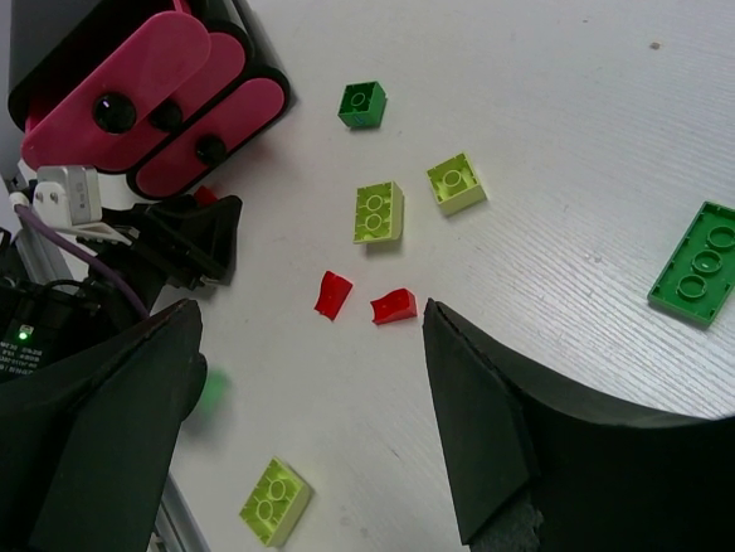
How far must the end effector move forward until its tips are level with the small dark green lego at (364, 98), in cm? 28.9 centimetres
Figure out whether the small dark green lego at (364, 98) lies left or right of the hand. right
